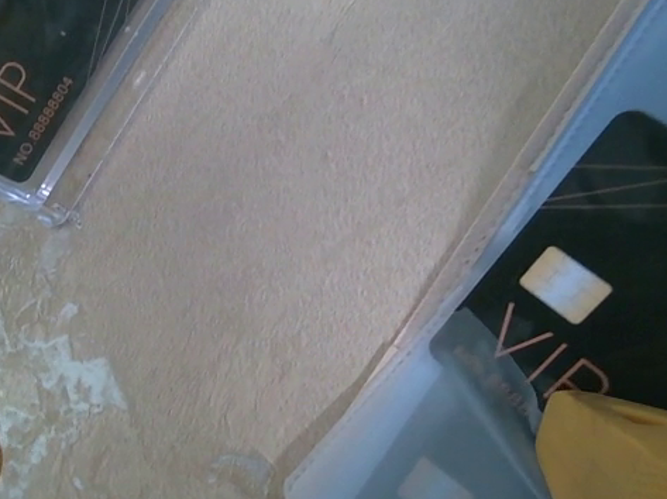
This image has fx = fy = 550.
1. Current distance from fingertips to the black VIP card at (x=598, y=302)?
63 mm
